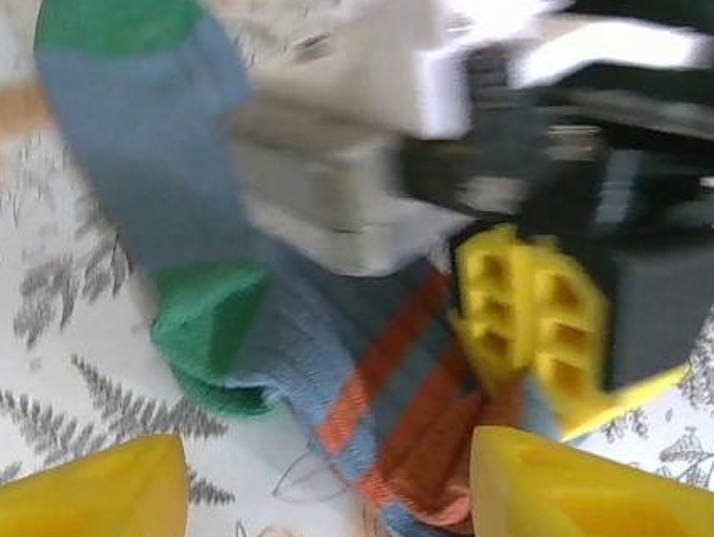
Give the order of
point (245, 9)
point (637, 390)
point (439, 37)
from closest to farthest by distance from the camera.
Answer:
point (439, 37)
point (637, 390)
point (245, 9)

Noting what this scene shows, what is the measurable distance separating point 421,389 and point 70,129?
0.155m

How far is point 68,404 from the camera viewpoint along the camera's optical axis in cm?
18.1

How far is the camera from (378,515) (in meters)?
0.179

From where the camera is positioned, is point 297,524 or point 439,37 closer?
point 439,37

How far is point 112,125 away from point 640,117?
182 millimetres

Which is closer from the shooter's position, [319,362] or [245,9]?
[319,362]

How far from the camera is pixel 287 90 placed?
0.109 m

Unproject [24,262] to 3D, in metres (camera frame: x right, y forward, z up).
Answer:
(-0.106, 0.202, 0.002)

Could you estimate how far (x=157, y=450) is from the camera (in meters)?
0.085

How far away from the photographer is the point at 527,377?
175 millimetres

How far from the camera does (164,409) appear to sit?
0.188 m

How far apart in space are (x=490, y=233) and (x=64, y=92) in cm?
17.1

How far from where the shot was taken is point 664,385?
0.169 metres

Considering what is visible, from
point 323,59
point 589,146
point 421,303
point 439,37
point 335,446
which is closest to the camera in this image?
point 439,37

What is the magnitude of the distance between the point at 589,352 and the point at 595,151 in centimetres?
4.8

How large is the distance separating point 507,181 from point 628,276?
0.051m

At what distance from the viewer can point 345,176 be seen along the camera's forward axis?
3.84 inches

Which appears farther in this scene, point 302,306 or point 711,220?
point 302,306

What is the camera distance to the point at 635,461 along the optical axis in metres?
0.222

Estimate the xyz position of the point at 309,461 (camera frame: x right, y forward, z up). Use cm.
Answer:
(-1.4, 19.2, -5.5)

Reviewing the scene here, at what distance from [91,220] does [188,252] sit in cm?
3.9

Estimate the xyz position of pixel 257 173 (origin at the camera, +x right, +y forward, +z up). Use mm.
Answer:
(-18, 118, 17)
